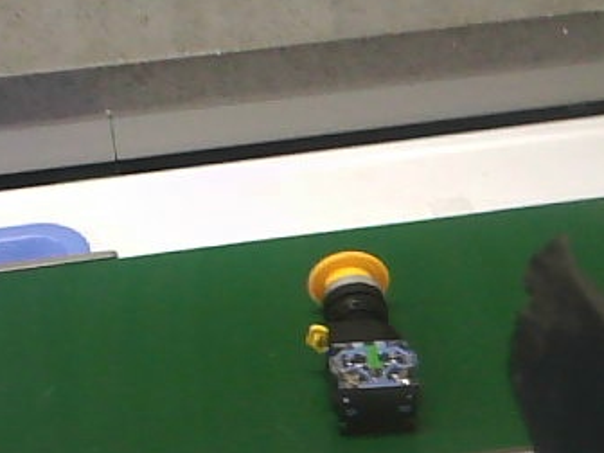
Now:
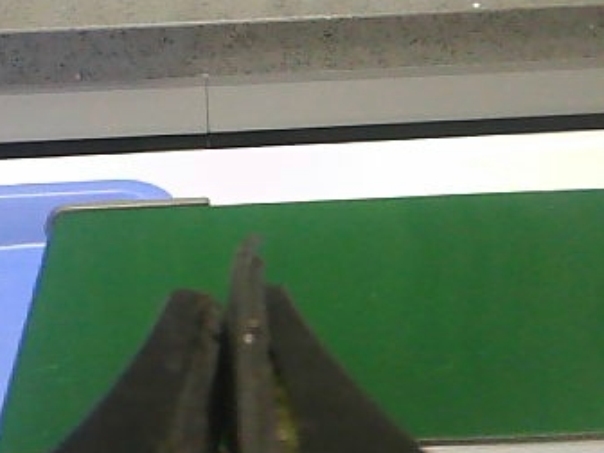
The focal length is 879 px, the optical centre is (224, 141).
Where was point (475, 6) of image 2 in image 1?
[351, 32]
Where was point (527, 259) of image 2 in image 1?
[394, 291]
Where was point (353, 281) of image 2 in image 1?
[246, 325]
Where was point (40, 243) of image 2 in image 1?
out of view
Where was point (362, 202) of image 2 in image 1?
[253, 243]
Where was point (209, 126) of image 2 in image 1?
[116, 154]
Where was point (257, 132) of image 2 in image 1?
[162, 155]
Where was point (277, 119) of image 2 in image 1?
[179, 143]
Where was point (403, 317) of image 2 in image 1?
[289, 357]
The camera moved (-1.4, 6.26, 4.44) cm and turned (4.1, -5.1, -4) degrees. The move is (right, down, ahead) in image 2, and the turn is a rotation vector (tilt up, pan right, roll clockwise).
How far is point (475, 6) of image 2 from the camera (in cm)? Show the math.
Same point in image 1: (351, 32)
Lens distortion: small
Corrected for the turn = (351, 32) rotated by (-4.1, 5.1, 4) degrees = (436, 106)
Disparity in y = 106 - 6 = 100 px
Pixels from centre = 106 - 141 = -35 px
Depth = (focal length * move down - pixels from centre * move ahead) / disparity = (879 * 6.26 - (-35) * 4.44) / 100 = (5502.54 - (-155.4)) / 100 = 5657.94 / 100 = 56.6 cm
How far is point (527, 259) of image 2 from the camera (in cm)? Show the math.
Same point in image 1: (394, 291)
Lens distortion: small
Corrected for the turn = (394, 291) rotated by (-4.1, 5.1, 4) degrees = (466, 375)
Disparity in y = 375 - 259 = 116 px
Pixels from centre = 375 - 141 = 234 px
Depth = (focal length * move down - pixels from centre * move ahead) / disparity = (879 * 6.26 - 234 * 4.44) / 116 = (5502.54 - 1038.96) / 116 = 4463.58 / 116 = 38.5 cm
